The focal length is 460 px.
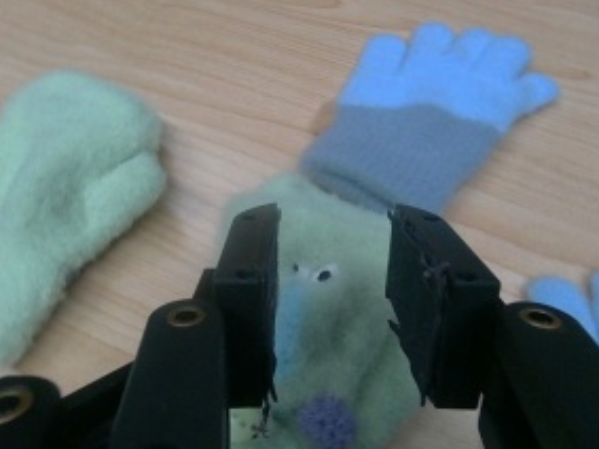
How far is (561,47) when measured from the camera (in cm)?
24.2

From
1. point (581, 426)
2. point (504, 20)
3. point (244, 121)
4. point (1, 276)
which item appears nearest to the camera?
point (581, 426)

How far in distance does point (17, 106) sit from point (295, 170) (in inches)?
4.52

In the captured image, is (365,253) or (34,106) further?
(34,106)

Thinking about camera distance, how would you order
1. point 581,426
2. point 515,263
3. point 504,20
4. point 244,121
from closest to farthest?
point 581,426, point 515,263, point 244,121, point 504,20

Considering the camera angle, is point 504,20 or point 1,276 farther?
point 504,20

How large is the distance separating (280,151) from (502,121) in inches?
3.74

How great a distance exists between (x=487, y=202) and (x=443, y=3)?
13.5cm

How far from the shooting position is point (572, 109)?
218 millimetres

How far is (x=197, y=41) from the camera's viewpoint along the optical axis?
23.7cm

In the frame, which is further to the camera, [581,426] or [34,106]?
[34,106]

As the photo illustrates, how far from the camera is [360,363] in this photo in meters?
0.135

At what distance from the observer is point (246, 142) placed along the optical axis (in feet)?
0.665

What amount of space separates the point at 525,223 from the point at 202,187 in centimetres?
13.1

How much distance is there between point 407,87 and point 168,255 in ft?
0.419

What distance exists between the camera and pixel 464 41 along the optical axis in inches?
9.02

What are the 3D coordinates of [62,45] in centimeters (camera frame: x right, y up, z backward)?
(-12.2, 9.2, -23.3)

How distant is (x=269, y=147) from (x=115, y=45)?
0.106 m

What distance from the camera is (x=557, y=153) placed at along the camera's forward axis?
0.204 meters

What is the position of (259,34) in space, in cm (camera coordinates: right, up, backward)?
(-2.1, 10.0, -24.1)

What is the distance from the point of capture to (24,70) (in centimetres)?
22.3

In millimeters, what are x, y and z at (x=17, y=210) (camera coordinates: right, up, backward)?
(-93, 5, -149)

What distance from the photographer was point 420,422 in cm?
14.5
